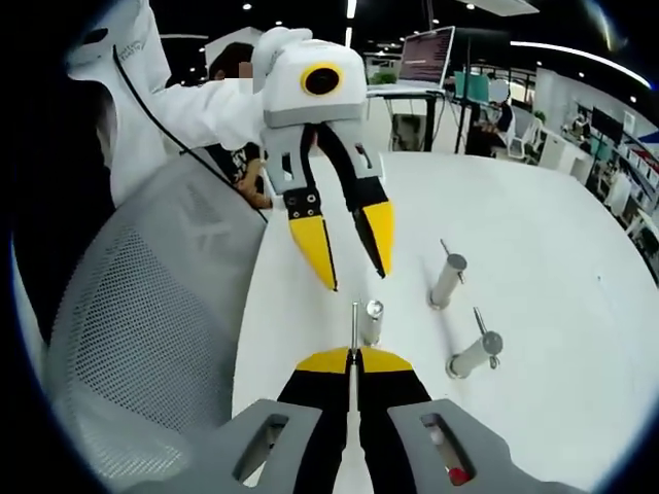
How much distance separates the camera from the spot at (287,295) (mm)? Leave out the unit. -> 232
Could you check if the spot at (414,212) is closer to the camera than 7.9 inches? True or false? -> False.
